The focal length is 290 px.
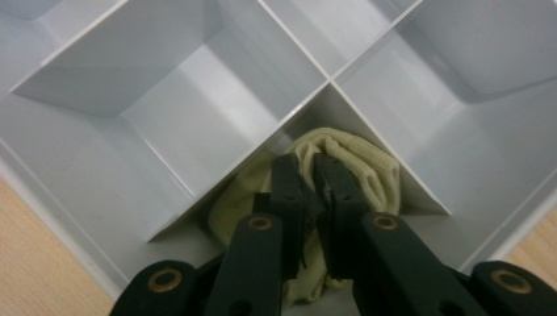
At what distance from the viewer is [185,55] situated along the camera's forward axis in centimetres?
14.0

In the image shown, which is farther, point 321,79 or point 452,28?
point 452,28

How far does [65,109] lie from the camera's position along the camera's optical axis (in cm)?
10.7

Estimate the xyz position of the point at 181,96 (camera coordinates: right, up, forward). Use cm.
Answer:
(-4.8, 3.0, 14.3)

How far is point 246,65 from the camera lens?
0.144 meters

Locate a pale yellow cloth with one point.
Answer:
[357,166]

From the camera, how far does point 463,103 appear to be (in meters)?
0.152

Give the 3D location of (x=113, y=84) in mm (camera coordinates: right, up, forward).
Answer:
(-68, 30, 118)

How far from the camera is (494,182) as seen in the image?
0.093 m

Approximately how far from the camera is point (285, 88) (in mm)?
135

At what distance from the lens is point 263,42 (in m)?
0.114

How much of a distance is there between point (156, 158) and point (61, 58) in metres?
0.059

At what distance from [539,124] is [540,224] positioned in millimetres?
88

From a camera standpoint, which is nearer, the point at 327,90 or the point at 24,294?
the point at 327,90

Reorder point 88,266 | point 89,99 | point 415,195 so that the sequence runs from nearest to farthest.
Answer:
point 88,266 < point 415,195 < point 89,99

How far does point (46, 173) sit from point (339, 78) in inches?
3.65

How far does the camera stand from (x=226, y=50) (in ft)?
0.472

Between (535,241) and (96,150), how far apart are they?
217mm
